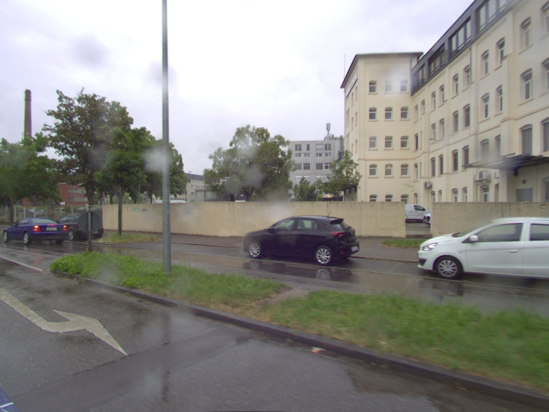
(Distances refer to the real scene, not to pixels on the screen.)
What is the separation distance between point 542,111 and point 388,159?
74.4ft

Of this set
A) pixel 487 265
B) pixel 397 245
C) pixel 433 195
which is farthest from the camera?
pixel 433 195

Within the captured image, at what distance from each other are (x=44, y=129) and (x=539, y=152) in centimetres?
3882

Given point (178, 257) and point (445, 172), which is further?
point (445, 172)

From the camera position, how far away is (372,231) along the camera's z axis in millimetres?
18261

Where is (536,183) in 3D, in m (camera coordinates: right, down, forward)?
(17.46, -1.43, 24.29)

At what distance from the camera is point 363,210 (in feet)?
60.1

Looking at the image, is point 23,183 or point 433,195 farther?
point 433,195

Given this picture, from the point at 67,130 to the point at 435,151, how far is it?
1487 inches

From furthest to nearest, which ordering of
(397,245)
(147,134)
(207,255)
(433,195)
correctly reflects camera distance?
(433,195) > (147,134) > (397,245) > (207,255)

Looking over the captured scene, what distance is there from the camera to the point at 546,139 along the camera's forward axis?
2373 cm

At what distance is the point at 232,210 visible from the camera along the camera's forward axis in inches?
729

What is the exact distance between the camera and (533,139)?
25.1 m

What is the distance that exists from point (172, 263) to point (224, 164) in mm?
6869

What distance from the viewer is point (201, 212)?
765 inches

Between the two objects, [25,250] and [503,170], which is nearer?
[25,250]

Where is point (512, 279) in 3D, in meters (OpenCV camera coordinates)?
(5.51, 1.66, 8.39)

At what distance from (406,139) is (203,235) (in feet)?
118

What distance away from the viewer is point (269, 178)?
20539 mm

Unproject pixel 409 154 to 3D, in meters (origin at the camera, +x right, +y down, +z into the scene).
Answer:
(17.54, -6.51, 46.24)

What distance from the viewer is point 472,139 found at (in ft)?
104

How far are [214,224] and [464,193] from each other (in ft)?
85.2

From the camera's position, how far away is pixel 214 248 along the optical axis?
14167 mm
